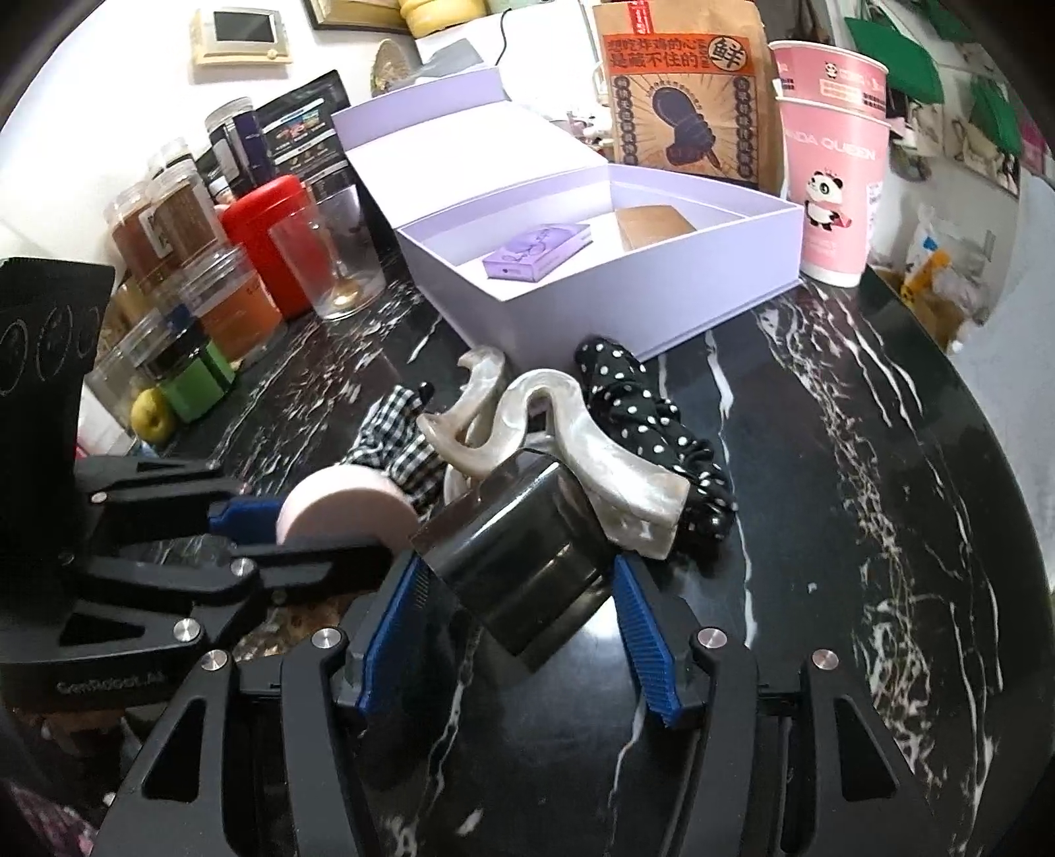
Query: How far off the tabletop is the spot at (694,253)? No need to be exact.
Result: Around 48 mm.
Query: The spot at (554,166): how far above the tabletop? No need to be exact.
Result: Around 64 mm.
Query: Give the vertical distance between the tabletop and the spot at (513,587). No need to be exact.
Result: Around 28 mm.
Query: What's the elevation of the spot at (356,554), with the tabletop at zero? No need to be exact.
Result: Around 34 mm.
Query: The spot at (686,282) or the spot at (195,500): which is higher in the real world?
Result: The spot at (195,500).
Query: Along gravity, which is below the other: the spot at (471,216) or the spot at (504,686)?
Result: The spot at (504,686).
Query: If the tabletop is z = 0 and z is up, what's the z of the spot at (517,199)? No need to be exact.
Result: Around 44 mm.
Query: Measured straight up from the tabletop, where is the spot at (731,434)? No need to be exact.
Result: Around 0 mm.
